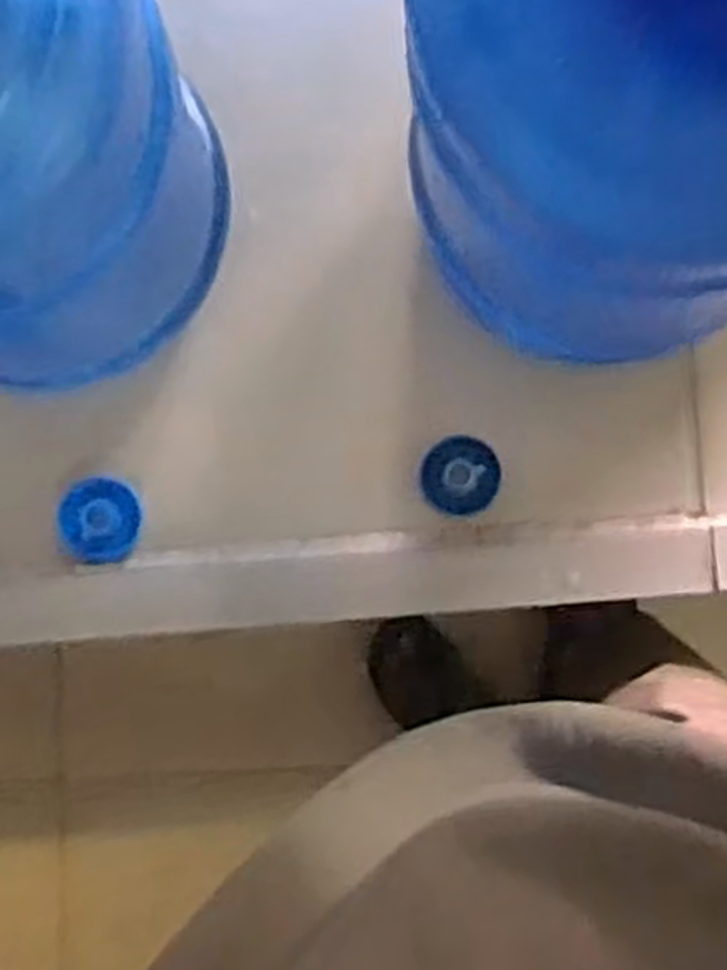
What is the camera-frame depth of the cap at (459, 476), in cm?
81.4
